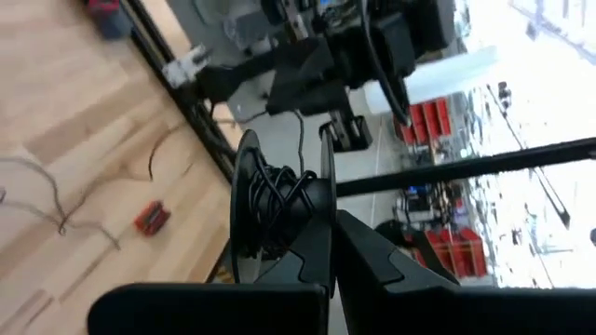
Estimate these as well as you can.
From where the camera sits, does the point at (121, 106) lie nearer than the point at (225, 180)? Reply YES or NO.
YES.
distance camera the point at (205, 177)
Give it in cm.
78.9 cm.
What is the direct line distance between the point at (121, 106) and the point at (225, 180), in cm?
33.4 cm.
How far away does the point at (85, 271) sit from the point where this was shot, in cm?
49.5 cm.
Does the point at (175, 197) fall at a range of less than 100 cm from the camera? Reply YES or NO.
YES.
